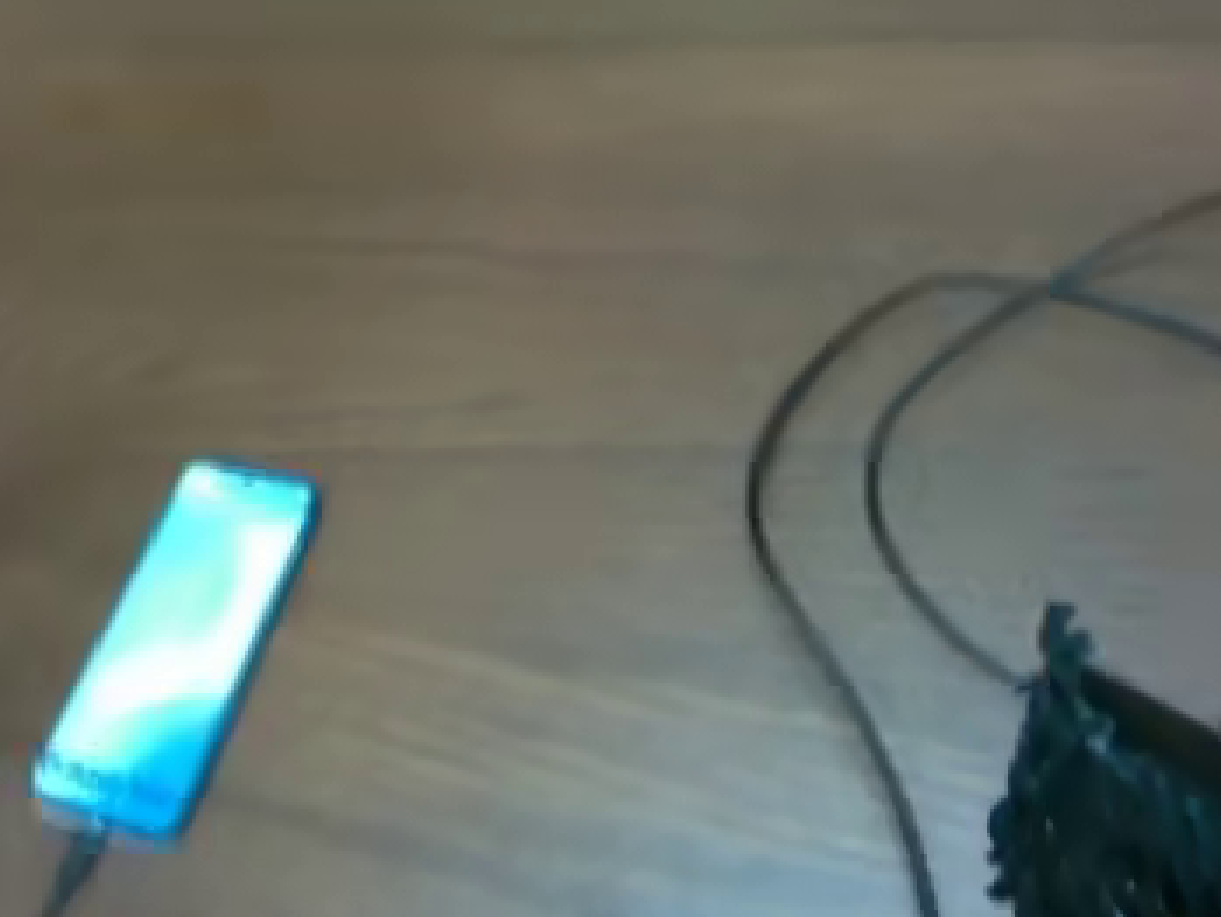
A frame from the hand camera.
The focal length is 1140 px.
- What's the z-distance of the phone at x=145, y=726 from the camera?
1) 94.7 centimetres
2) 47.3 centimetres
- 2
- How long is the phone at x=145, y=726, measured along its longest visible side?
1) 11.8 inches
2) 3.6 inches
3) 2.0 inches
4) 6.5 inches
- 4
